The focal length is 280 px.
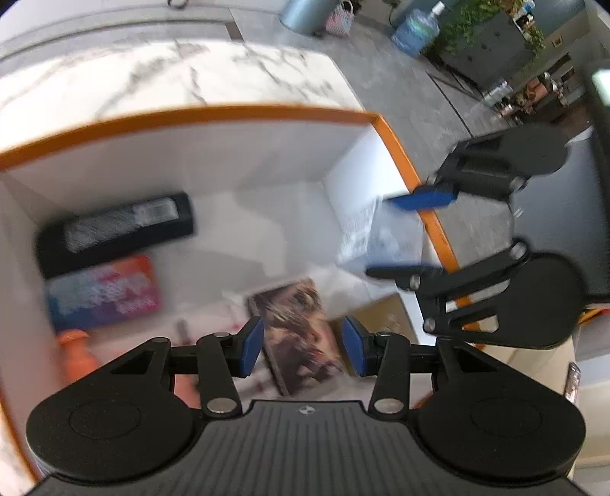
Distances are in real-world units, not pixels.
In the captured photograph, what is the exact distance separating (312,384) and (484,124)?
2755 mm

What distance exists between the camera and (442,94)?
5.712 ft

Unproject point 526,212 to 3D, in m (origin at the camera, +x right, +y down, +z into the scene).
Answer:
(0.116, -0.023, 0.116)

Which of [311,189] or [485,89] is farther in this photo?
[485,89]

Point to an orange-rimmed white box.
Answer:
(214, 114)

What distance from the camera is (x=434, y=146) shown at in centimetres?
130.3

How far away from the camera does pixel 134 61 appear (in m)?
0.248

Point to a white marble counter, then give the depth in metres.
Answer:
(152, 79), 0.252 metres

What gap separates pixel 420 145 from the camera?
1235mm

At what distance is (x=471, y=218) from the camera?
126.2 cm

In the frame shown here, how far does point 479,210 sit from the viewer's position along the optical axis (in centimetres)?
133.9

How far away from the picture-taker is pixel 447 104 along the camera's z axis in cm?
169.9

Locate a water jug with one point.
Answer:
(415, 30)

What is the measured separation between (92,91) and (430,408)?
0.385 metres

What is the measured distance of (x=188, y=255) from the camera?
213 millimetres

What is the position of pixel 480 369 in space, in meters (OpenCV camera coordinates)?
(0.056, 0.037, 0.074)

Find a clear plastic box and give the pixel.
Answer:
(381, 237)

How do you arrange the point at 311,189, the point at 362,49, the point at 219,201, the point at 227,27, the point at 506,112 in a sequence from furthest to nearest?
1. the point at 506,112
2. the point at 362,49
3. the point at 227,27
4. the point at 311,189
5. the point at 219,201

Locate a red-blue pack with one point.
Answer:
(102, 298)

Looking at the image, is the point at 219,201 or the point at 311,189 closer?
the point at 219,201

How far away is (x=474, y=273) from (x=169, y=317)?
0.202 m

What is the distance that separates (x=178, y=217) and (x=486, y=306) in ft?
0.705

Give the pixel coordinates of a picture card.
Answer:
(297, 327)
